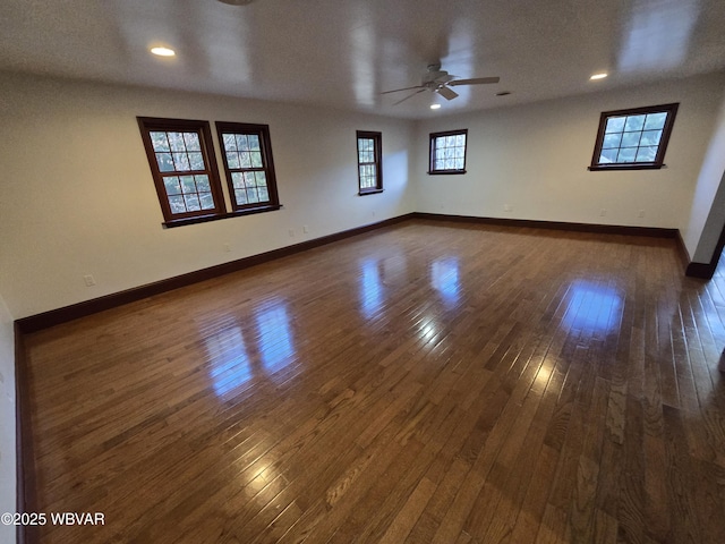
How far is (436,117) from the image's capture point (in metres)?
6.69

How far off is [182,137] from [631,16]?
4641 millimetres

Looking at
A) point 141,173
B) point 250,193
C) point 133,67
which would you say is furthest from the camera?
point 250,193

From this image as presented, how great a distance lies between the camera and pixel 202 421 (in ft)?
5.95

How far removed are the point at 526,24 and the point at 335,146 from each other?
146 inches

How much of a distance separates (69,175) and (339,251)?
352cm

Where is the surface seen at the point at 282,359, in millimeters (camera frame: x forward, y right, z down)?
(2357, -638, 701)

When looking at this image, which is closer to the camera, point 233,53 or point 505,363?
point 505,363

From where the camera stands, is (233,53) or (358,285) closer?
(233,53)

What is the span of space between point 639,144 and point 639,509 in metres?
5.84

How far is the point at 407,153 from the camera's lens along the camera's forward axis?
722 centimetres

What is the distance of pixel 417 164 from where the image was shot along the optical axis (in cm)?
748

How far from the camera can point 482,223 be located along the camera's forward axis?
680cm

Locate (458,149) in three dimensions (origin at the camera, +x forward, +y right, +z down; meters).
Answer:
(6.77, 2.20, -2.82)

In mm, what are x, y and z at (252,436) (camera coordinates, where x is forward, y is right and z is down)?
(1687, -631, 942)

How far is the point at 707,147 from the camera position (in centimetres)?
418

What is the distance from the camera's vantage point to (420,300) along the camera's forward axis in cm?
322

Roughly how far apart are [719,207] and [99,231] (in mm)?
6748

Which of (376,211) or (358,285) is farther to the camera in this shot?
(376,211)

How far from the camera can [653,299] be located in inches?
117

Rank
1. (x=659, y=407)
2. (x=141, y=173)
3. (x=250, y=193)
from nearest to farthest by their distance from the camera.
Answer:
(x=659, y=407), (x=141, y=173), (x=250, y=193)

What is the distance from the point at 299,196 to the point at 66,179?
9.55 ft

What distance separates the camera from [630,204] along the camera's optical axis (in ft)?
16.6
